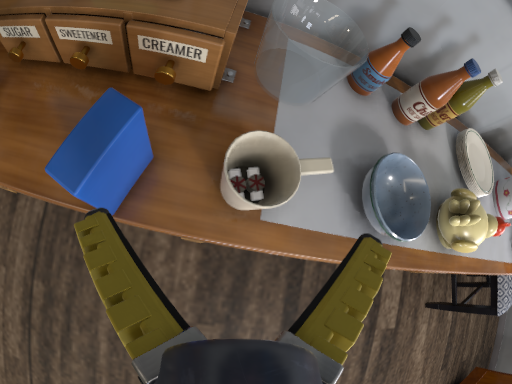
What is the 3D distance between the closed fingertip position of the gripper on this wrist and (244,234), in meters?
0.20

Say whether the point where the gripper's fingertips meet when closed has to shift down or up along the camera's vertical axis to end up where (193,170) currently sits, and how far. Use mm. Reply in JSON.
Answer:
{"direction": "up", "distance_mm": 49}

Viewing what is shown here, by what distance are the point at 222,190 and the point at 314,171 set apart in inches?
4.23

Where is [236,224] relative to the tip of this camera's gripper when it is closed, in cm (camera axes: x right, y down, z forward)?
(-1.5, 1.8, 20.0)

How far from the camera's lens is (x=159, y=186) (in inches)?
11.89

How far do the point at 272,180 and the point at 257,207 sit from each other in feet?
0.26

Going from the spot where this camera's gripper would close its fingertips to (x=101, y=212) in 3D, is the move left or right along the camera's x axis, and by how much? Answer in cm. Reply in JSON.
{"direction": "left", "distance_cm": 6.0}

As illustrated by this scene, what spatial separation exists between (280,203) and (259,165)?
9.0 cm

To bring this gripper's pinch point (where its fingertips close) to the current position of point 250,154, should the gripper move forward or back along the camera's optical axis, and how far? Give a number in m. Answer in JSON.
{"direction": "forward", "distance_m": 0.186}

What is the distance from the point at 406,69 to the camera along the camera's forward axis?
0.48m

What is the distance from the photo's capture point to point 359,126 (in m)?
0.41

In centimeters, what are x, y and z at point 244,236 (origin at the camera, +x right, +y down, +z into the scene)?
(-1.4, 5.5, 32.0)

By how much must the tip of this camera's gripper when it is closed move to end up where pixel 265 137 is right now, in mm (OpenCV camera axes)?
(19, -80, 149)

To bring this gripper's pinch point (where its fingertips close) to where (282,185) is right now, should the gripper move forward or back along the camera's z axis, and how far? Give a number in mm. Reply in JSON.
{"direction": "forward", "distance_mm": 172}

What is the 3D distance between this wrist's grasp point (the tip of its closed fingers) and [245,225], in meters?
0.20

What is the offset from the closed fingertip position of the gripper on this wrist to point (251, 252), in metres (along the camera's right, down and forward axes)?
(-0.011, 0.250, 1.032)

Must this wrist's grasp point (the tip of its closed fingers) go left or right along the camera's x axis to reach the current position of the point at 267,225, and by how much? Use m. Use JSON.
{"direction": "right", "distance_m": 0.024}

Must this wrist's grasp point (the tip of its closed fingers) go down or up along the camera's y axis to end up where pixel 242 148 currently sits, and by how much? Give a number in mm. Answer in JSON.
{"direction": "up", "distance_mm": 70}

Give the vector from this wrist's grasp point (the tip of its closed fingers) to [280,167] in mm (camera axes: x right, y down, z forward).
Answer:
(37, -50, 176)

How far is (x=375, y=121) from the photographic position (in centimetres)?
43.1
